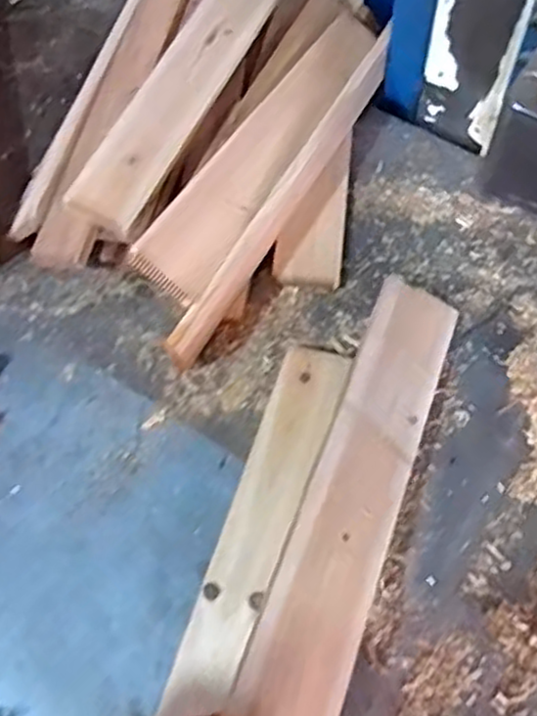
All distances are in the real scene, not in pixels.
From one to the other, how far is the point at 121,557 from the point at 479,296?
1.514ft

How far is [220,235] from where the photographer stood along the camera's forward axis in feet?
2.566

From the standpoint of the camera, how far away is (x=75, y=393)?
31.28 inches

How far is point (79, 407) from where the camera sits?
2.587 feet

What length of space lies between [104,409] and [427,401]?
0.333 metres

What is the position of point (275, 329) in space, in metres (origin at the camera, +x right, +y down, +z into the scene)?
(0.009, -0.033, 0.819)

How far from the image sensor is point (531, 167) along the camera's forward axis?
647 millimetres

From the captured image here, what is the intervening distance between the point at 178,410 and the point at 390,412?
218 mm

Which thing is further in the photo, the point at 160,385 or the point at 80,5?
the point at 80,5

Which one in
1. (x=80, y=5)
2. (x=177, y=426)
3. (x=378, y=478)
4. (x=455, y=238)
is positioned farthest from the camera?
(x=80, y=5)

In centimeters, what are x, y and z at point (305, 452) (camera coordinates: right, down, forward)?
(3.7, 8.9, 72.5)

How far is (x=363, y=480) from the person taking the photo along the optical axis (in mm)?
687

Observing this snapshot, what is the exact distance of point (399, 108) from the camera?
35.90 inches

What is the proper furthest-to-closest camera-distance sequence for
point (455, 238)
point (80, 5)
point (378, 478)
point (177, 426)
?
point (80, 5)
point (455, 238)
point (177, 426)
point (378, 478)

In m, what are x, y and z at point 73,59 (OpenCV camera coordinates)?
(-0.261, -0.402, 0.979)

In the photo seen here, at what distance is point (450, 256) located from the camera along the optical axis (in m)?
0.839

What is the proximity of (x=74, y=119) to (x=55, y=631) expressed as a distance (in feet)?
1.831

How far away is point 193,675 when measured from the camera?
2.197ft

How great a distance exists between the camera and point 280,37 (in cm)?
92.6

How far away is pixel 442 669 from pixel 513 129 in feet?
1.567

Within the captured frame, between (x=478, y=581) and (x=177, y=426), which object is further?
(x=177, y=426)

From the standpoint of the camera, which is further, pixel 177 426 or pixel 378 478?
pixel 177 426

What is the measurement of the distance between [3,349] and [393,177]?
49.4 cm
